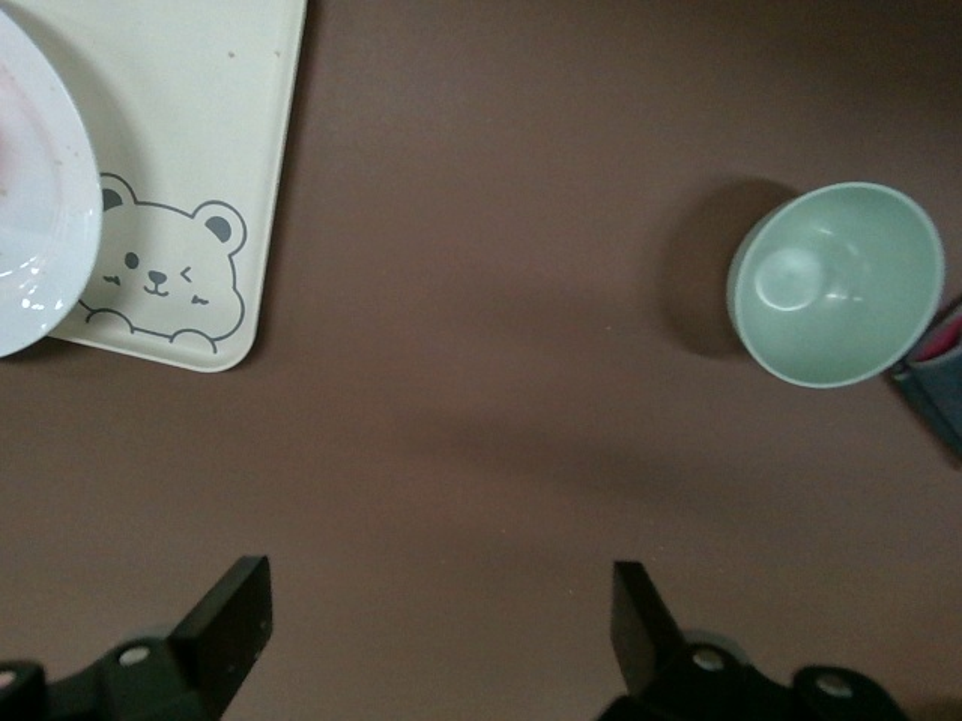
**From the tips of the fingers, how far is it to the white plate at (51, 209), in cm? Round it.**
35

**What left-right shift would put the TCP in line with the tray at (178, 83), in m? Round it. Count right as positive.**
-0.17

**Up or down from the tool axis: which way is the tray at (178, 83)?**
up

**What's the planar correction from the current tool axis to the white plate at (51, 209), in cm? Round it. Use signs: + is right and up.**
(-25, 13)

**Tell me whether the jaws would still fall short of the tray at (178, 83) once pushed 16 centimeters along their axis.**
yes

